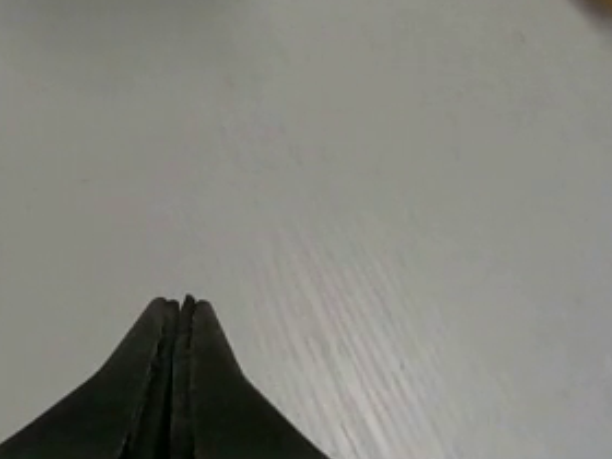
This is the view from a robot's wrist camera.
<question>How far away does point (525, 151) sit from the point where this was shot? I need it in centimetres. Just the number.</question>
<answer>37.3</answer>
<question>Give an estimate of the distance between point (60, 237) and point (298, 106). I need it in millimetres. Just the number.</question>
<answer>117</answer>
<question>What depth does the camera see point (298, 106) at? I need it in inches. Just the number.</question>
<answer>14.8</answer>
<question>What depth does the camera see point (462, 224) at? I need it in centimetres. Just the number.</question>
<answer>35.6</answer>
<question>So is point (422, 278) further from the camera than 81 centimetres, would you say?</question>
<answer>nope</answer>
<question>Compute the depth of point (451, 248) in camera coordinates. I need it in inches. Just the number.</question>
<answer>13.8</answer>
